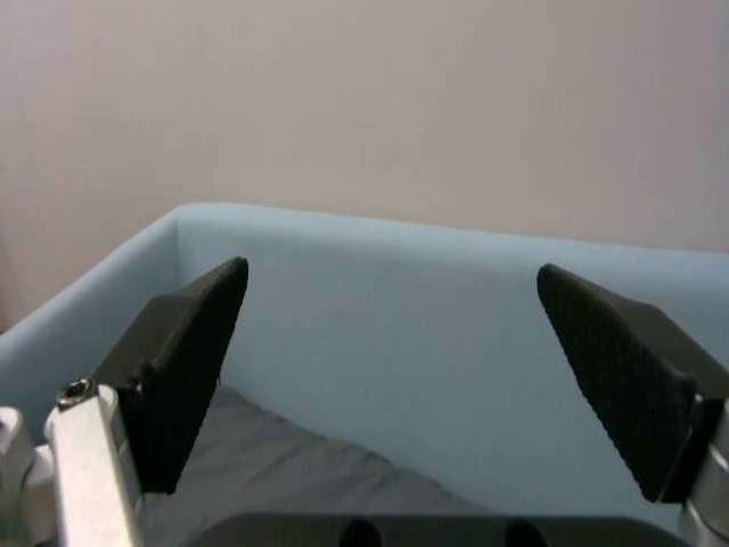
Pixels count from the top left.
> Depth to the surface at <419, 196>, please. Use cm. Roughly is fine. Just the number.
76
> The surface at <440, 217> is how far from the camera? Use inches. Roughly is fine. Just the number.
30
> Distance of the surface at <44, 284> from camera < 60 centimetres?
Nope.
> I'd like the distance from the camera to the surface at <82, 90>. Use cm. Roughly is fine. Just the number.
122
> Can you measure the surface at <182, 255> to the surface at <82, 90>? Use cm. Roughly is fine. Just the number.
66
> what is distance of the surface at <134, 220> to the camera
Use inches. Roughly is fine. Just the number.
48
